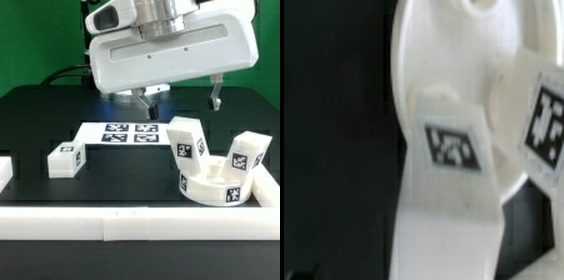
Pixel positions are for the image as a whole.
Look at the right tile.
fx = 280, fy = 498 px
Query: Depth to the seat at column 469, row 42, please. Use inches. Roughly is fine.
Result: 7in
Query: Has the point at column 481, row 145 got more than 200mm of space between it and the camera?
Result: No
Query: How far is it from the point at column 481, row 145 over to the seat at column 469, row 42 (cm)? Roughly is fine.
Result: 7cm
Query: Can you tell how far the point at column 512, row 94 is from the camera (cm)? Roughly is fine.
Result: 17cm
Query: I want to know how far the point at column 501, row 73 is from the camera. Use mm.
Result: 185mm
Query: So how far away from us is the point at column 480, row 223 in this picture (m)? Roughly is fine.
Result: 0.09m
